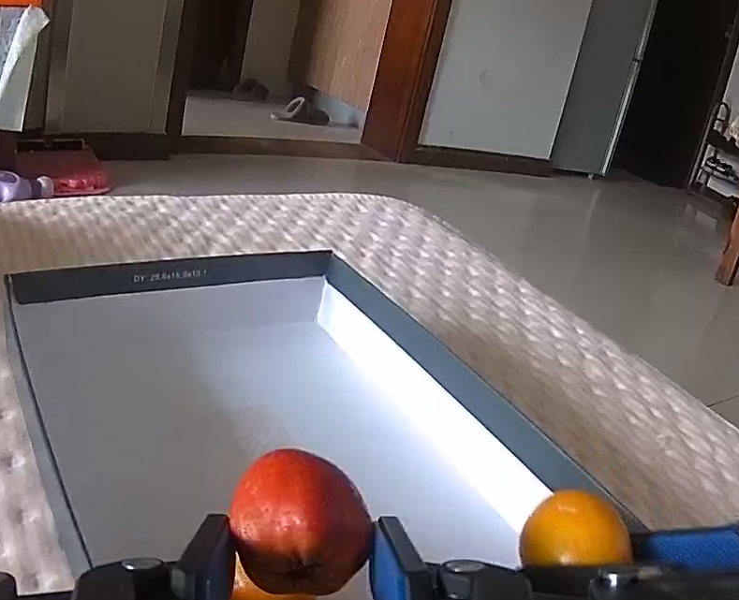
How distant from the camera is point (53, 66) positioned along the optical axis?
6.030 ft

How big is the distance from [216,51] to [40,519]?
3.459 m

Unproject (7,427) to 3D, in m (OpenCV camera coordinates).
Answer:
(-0.146, 0.050, 0.254)

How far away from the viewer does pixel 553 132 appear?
3.212 meters

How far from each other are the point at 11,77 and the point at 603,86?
2.768 metres

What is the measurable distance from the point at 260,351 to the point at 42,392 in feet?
0.370

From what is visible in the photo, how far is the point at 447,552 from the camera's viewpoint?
0.817 ft

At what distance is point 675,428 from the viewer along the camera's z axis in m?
0.377

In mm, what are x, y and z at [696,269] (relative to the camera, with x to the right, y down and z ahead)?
(1347, -151, 2658)

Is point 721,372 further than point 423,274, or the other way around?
point 721,372

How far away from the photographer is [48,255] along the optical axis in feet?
1.288

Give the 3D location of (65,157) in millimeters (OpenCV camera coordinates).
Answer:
(-860, -425, 1844)

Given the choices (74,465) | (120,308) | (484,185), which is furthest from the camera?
(484,185)

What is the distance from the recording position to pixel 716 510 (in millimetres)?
312

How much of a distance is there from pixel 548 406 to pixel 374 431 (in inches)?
4.40

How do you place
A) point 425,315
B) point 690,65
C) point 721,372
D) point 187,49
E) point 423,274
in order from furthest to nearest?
1. point 690,65
2. point 187,49
3. point 721,372
4. point 423,274
5. point 425,315

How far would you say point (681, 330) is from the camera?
2.011m

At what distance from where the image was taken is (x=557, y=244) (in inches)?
95.65

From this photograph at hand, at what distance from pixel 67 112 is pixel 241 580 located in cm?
206.8

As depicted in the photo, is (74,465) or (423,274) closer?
(74,465)

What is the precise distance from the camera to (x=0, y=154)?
1538mm

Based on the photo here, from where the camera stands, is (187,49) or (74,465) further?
(187,49)

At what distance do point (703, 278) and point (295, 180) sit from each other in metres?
1.621
